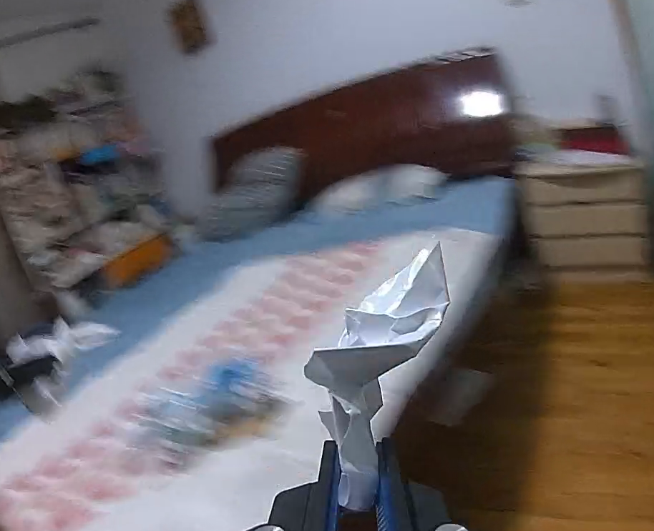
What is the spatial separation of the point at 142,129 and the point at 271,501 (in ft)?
10.752

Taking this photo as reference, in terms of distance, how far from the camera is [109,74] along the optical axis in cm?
289.0

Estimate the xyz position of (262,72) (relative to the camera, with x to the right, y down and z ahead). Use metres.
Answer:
(-0.396, -1.179, 2.468)

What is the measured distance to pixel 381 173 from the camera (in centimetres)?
205.5

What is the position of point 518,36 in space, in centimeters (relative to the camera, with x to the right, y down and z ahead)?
(85.1, -111.9, 172.5)

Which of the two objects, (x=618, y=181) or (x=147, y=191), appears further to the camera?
(x=147, y=191)

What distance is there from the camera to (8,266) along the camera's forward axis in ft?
7.496

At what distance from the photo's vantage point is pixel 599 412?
3.250 ft

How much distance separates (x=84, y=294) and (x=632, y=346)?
272.8 cm

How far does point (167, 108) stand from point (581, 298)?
9.379 feet

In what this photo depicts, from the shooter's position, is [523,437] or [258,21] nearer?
[523,437]

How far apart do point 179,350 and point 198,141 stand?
7.181ft

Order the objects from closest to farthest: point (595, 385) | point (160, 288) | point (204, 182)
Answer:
point (595, 385) → point (160, 288) → point (204, 182)

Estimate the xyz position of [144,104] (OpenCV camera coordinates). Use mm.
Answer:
(-1386, -1276, 3017)

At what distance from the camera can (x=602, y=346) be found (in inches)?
49.22

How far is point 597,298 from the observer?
5.044 ft

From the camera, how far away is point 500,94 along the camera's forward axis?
180.4 centimetres

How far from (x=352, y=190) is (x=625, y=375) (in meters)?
1.429

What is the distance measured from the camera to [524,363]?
1313mm

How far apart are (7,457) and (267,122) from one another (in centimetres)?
220.2

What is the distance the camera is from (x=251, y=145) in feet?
8.495

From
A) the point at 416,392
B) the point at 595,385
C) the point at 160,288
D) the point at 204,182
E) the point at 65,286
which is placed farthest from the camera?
the point at 204,182

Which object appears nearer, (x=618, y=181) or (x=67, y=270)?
(x=618, y=181)
